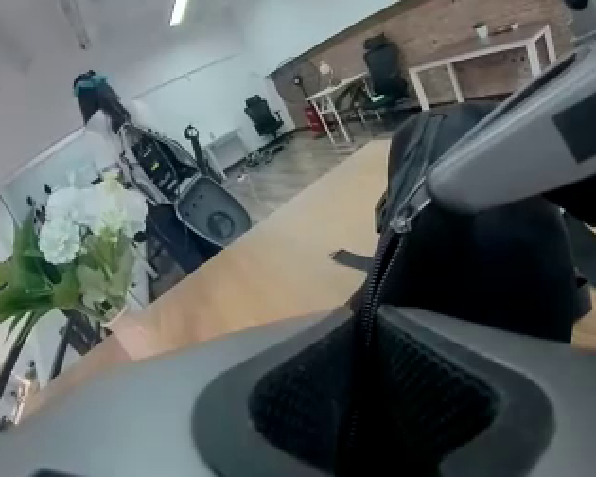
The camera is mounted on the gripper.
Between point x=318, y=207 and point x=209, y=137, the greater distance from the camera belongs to point x=209, y=137.
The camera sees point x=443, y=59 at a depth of 6 ft.
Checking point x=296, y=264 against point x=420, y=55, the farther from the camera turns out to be point x=420, y=55.
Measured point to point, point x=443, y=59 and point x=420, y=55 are 3 ft apart.
